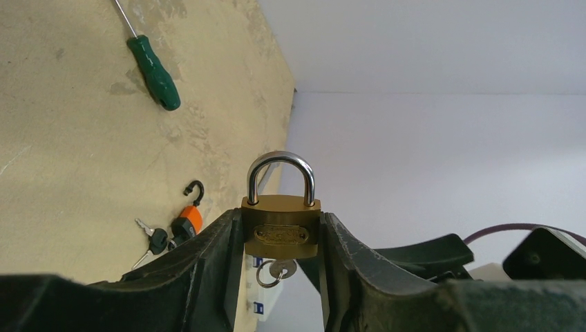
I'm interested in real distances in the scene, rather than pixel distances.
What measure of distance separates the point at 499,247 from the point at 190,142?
2.427 ft

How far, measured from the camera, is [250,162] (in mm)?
643

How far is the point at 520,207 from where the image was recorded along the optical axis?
725 millimetres

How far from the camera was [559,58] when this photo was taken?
0.657m

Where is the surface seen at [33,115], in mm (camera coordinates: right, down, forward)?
(-210, -42, 233)

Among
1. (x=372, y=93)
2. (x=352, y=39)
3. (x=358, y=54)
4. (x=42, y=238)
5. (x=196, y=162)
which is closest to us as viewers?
(x=42, y=238)

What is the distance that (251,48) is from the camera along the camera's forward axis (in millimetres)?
597

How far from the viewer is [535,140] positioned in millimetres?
759

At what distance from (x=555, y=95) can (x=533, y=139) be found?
0.471 ft

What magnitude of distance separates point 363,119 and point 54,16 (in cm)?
76.0

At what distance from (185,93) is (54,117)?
0.182 m

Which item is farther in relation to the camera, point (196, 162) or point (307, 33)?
point (307, 33)

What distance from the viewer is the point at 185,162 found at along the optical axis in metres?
0.426

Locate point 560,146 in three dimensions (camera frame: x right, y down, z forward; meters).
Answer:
(0.664, -0.054, 0.740)

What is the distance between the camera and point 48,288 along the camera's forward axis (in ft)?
0.108

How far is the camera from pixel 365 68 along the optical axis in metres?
0.792

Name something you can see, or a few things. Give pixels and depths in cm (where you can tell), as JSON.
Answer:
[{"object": "black-headed key", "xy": [157, 241], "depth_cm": 36.8}, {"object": "green-handled screwdriver", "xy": [155, 69], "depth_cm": 32.9}, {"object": "small ring", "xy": [268, 276]}, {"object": "orange padlock", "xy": [186, 218], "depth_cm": 40.9}]

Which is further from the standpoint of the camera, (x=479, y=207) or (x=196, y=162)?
(x=479, y=207)
